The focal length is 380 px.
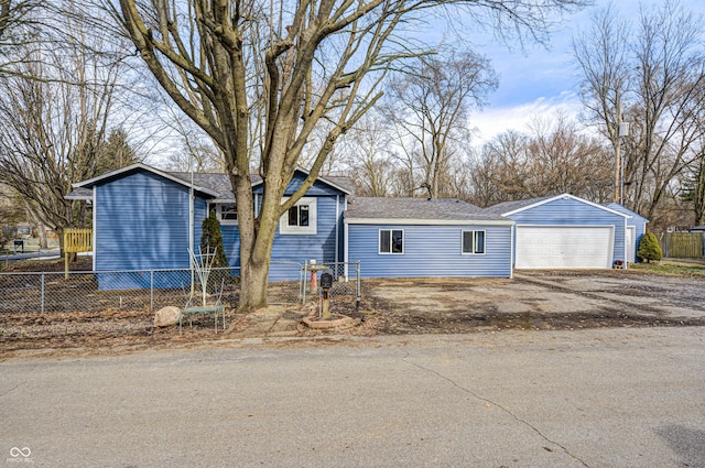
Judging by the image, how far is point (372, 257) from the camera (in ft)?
49.9

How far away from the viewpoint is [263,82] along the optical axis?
1034 centimetres

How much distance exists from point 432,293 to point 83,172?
18179mm

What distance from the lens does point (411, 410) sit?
3811 mm

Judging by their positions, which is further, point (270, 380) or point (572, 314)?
point (572, 314)

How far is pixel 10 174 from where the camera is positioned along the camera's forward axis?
57.3 feet

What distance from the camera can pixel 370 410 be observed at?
3811 millimetres

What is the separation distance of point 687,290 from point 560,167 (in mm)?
20782

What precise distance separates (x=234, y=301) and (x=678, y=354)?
9.33 m

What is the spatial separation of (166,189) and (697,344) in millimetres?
14754

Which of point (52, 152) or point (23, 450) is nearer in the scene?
point (23, 450)

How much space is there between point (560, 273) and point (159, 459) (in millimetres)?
18419

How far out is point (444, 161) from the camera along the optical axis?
3519 cm

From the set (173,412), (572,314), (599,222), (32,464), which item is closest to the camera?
(32,464)

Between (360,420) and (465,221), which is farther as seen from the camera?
(465,221)

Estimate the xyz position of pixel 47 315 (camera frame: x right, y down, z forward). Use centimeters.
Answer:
(-681, 182, 842)

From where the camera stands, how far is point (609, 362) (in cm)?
539

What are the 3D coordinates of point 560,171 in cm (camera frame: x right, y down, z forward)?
(1718, -519, 3117)

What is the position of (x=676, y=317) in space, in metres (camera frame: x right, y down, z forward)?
(7.31, 1.89, 8.49)

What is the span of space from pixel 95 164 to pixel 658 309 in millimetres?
23616

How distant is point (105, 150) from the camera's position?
65.2 feet

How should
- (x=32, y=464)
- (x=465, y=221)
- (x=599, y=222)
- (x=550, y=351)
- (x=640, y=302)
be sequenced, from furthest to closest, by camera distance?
(x=599, y=222)
(x=465, y=221)
(x=640, y=302)
(x=550, y=351)
(x=32, y=464)

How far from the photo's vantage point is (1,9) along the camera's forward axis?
9.82m
